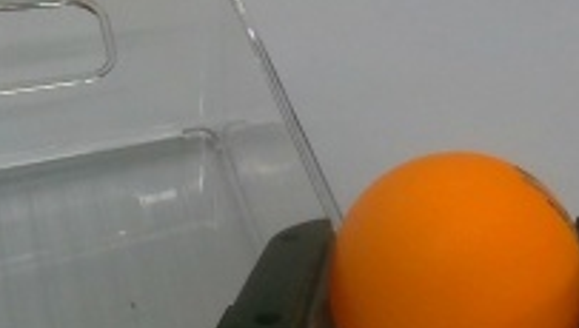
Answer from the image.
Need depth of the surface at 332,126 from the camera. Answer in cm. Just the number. 26.8
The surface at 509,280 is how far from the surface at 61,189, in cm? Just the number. 20.2
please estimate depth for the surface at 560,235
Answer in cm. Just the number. 7.1
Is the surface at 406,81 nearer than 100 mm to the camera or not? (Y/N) N
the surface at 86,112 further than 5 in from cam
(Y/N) Y
